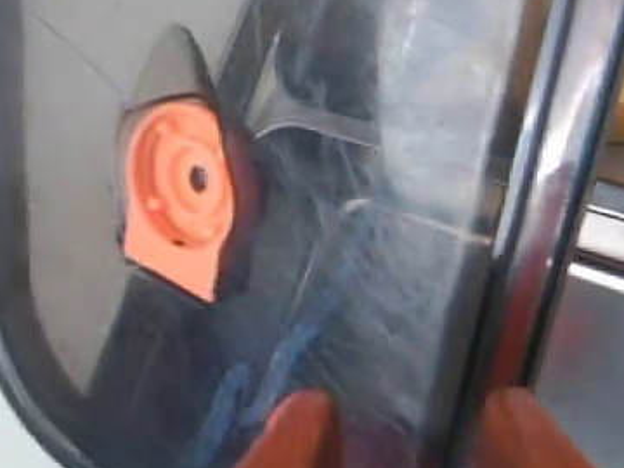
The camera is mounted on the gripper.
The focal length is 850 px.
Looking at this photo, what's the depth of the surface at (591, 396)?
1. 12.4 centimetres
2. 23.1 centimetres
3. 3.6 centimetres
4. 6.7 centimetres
2.
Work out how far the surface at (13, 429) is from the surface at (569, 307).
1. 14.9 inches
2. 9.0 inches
2.
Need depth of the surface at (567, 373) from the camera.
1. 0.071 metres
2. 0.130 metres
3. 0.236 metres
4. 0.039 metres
3.
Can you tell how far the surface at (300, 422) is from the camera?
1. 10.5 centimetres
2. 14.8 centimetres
1.
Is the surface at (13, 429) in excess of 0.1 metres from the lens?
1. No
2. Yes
2.
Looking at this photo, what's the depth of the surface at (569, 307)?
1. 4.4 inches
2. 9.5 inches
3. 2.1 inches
2.
